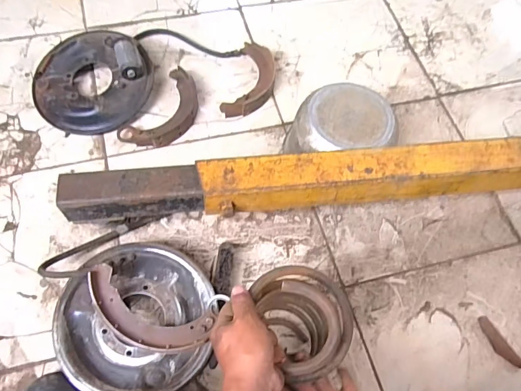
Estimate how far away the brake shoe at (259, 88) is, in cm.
96.5
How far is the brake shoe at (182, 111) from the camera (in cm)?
91.6
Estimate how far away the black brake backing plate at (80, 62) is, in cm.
91.0
